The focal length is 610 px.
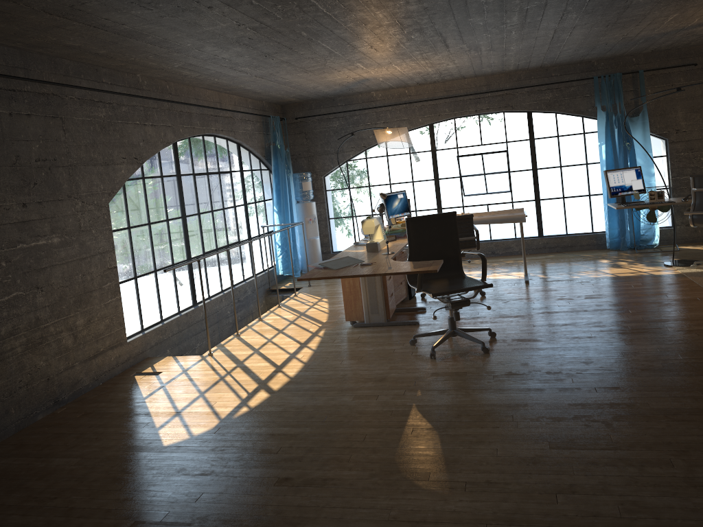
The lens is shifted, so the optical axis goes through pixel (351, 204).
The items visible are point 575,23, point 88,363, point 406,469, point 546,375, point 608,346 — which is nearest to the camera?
point 406,469

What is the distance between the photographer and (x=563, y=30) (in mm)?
5692

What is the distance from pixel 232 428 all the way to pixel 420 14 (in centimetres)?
311

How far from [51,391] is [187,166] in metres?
28.1

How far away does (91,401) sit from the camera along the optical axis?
4325 millimetres

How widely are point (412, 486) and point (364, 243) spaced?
302cm

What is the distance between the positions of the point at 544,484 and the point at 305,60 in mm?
4273

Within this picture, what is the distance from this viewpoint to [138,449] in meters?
3.42

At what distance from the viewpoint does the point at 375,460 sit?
2.99 metres

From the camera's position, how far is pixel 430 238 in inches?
190

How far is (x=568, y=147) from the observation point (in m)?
19.1

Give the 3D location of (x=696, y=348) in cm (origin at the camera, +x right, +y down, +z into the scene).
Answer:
(230, 96, 404)

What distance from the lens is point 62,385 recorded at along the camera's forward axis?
430 centimetres

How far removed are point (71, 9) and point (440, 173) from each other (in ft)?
64.5

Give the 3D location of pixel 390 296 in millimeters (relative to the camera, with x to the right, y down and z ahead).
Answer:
(363, 862, 5665)

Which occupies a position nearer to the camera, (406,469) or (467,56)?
(406,469)

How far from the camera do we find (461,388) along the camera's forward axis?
379 cm

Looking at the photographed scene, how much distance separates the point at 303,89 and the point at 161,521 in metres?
5.82

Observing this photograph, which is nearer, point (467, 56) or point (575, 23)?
point (575, 23)

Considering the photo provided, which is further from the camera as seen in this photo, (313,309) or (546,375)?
(313,309)

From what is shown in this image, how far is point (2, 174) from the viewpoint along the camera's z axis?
3.96m

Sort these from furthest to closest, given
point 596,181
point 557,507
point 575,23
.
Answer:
point 596,181 > point 575,23 > point 557,507

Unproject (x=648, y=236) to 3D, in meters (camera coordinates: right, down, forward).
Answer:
(3.85, 0.41, 7.86)
